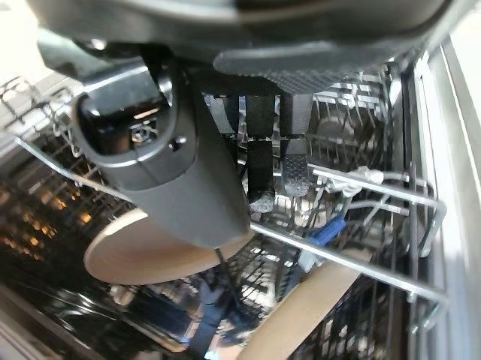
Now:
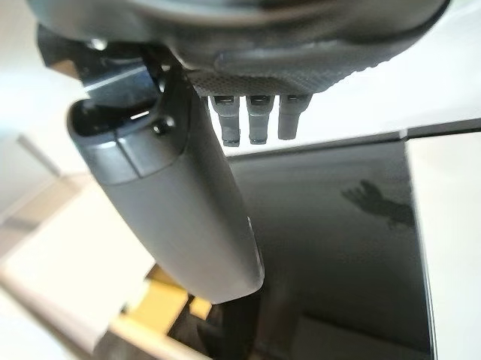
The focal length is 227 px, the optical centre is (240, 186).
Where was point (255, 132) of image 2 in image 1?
moved
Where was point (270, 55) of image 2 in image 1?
on the gripper
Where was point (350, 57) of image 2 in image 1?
on the gripper
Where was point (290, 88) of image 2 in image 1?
on the gripper
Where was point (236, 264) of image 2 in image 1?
moved
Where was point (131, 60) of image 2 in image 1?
on the gripper
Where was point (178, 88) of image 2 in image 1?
on the gripper
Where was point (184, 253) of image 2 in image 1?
moved
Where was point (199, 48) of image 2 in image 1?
on the gripper
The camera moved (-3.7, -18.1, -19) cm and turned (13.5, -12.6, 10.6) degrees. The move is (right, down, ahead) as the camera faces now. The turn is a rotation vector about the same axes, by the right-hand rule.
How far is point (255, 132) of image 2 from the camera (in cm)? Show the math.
In image 1: it moved, so can't triangulate
Depth by eye ≈ 16.5 cm
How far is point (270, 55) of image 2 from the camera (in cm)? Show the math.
In image 1: it moves with the camera, so can't triangulate
Depth by eye ≈ 5.1 cm
